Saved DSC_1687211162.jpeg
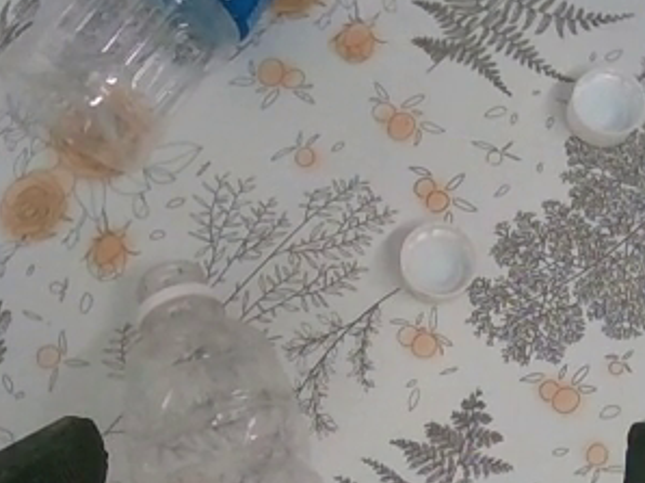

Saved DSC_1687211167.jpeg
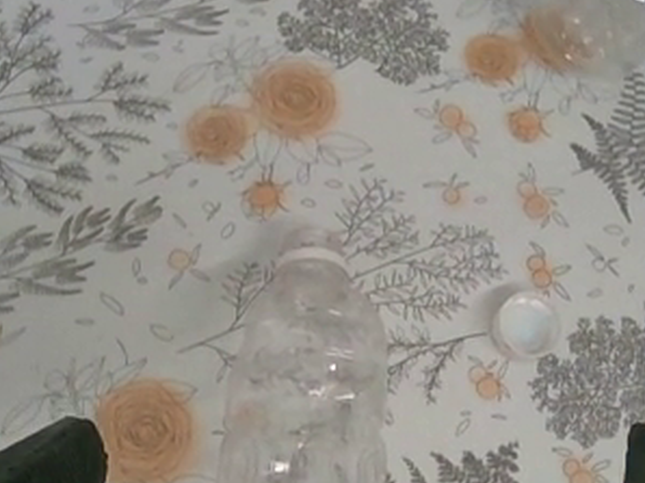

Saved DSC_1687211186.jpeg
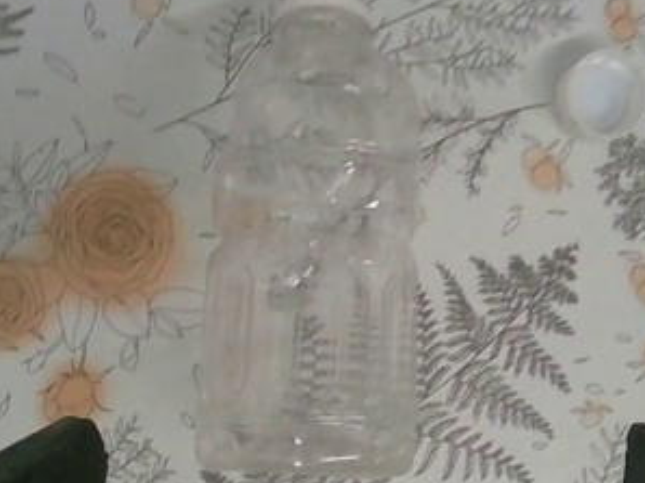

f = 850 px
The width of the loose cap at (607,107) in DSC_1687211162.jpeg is 33 mm.
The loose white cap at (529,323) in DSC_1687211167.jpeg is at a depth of 392 mm.
